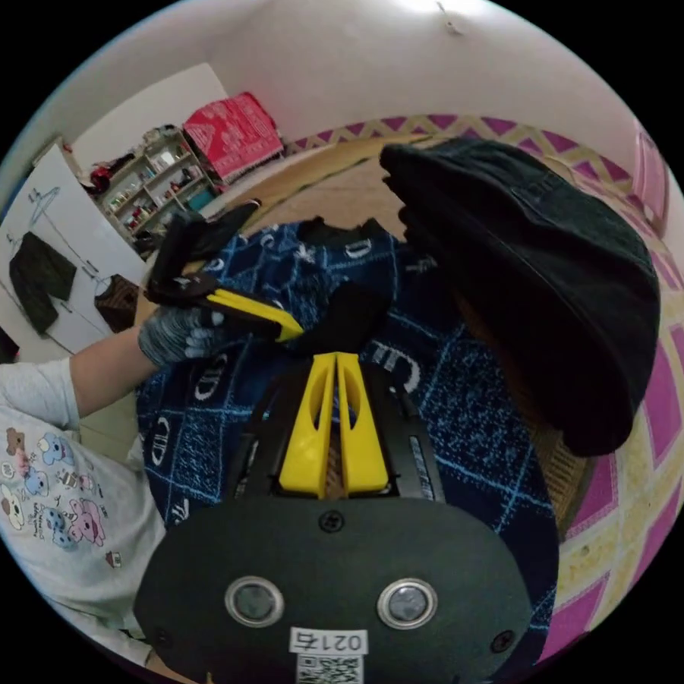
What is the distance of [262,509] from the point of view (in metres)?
0.042

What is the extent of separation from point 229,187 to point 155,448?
272.7 centimetres

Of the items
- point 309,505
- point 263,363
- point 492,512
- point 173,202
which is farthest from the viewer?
point 173,202

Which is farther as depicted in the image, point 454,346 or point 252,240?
point 252,240

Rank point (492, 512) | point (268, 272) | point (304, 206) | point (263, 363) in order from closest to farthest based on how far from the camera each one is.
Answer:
point (492, 512), point (263, 363), point (268, 272), point (304, 206)

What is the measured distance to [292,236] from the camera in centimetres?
43.9

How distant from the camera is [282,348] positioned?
26.2 centimetres

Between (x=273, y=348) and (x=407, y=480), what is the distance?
9.49 inches

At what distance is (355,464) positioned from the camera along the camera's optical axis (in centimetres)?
6.2

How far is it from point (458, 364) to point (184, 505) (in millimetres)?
376

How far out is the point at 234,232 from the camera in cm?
61.0

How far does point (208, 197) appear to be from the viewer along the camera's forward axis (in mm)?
1954

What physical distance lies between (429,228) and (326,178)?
0.712 m

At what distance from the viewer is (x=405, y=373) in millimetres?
205

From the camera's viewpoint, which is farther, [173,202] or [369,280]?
[173,202]

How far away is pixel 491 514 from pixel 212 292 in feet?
1.109

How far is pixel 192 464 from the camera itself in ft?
0.693

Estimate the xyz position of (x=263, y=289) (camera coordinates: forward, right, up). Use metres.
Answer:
(0.352, -0.135, 0.092)

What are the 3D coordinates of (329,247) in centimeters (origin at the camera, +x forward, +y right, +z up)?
(36.2, -2.1, 16.7)

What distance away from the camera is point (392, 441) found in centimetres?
6.8

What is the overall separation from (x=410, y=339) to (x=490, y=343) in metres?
0.086

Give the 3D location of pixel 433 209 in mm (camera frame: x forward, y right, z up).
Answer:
(193, 97, 140)
